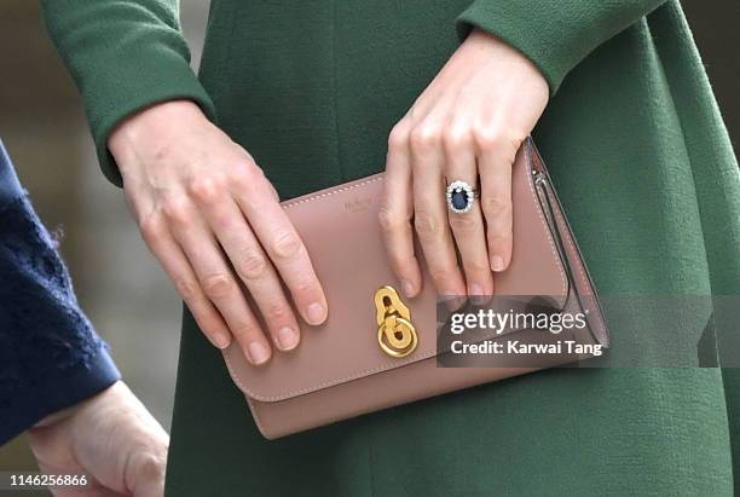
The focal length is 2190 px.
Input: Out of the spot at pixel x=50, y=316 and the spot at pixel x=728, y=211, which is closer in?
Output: the spot at pixel x=728, y=211
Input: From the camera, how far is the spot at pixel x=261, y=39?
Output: about 1.38 m
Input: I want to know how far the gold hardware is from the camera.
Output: about 1.30 m
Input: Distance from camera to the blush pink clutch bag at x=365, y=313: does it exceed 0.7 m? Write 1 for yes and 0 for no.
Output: 1
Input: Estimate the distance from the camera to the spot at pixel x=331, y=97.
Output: about 1.35 m
